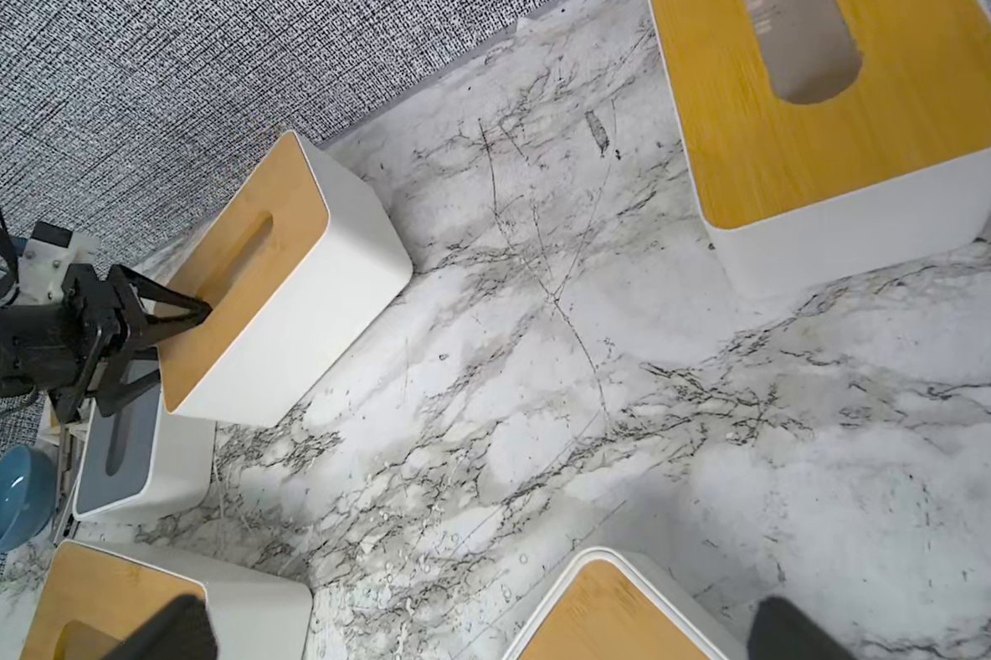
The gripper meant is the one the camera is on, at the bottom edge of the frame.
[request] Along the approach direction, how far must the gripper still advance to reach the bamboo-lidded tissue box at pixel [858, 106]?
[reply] 20.5 centimetres.
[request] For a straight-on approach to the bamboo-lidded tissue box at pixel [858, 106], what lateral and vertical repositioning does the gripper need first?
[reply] Right 16.7 centimetres and up 5.4 centimetres.
